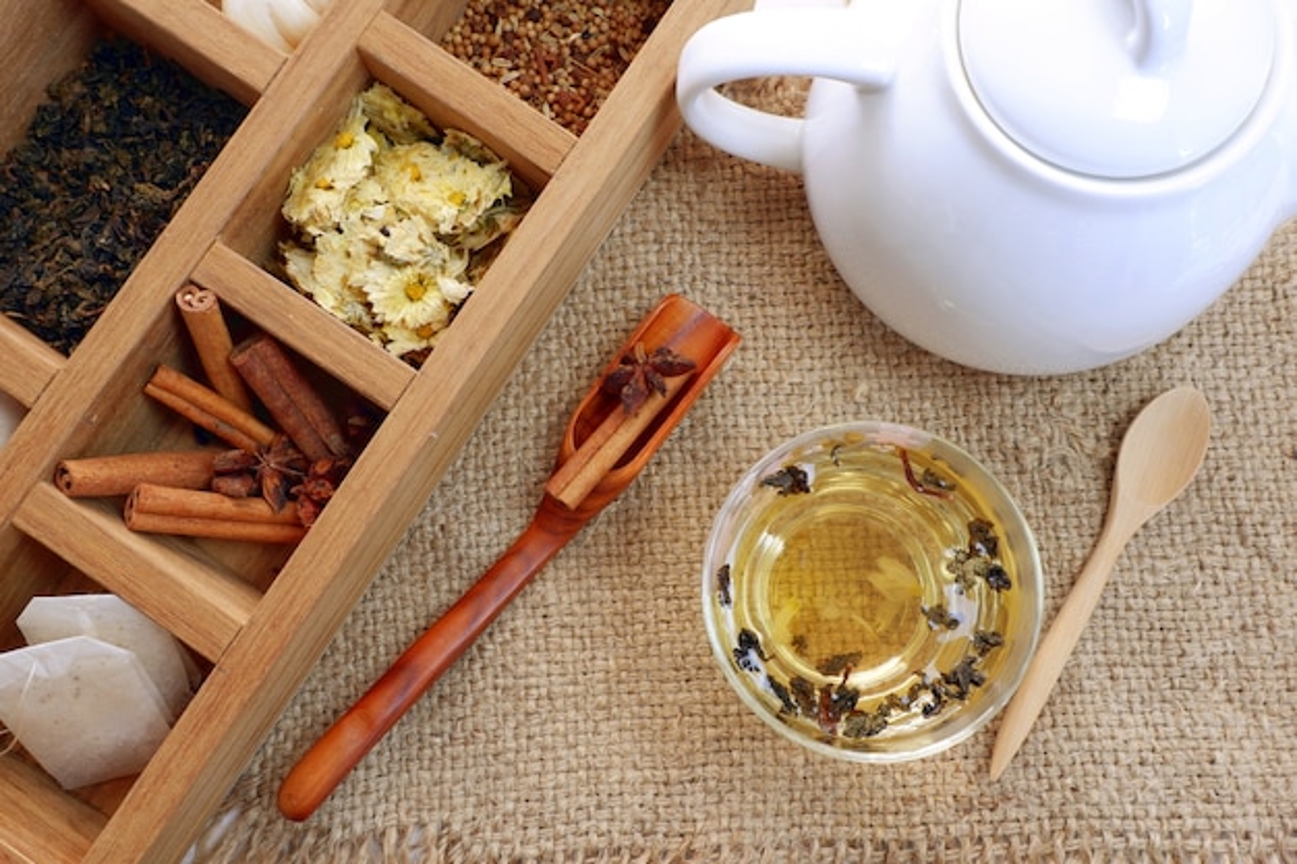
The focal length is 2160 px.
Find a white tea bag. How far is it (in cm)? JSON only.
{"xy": [114, 632], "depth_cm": 61.4}
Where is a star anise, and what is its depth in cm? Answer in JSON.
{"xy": [262, 473], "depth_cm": 62.3}
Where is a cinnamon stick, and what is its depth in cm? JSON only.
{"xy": [210, 514], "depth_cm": 61.4}
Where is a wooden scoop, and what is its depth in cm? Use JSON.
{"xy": [552, 527], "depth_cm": 64.6}
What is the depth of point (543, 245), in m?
0.603
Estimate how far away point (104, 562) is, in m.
0.597
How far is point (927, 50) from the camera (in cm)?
55.0
